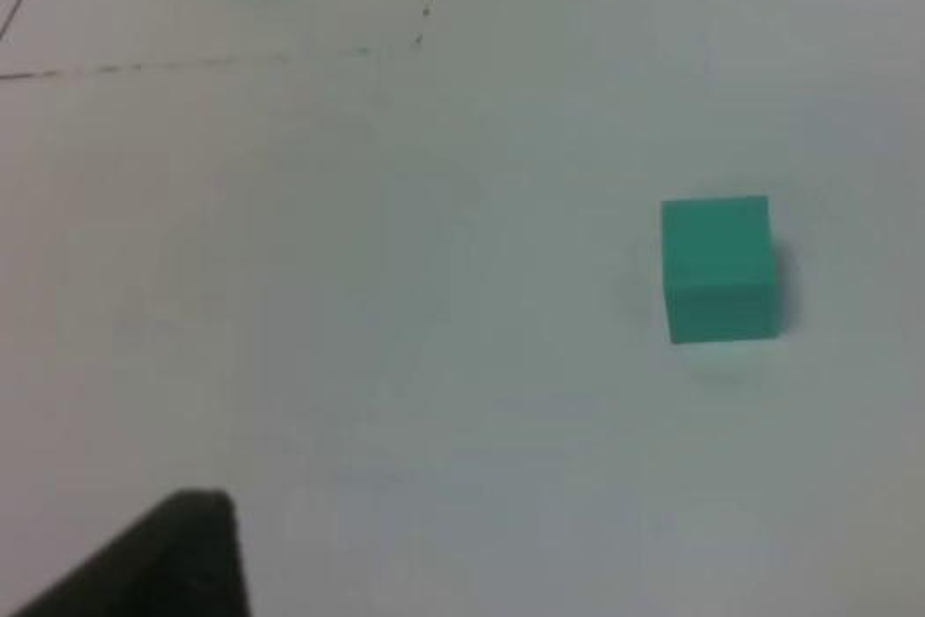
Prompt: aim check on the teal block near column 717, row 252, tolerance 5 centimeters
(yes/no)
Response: No

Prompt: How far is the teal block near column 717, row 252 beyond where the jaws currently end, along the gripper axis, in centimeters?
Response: 26.4 centimeters.

